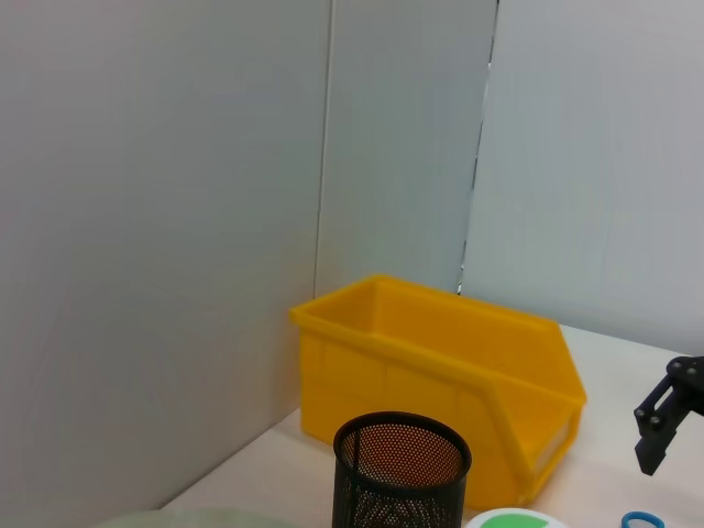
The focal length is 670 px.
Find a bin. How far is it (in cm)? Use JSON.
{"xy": [440, 364], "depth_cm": 48.9}
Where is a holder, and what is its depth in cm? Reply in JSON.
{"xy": [402, 468], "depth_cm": 45.4}
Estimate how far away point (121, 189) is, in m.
0.402
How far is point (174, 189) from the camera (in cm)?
44.0
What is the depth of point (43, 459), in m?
0.396
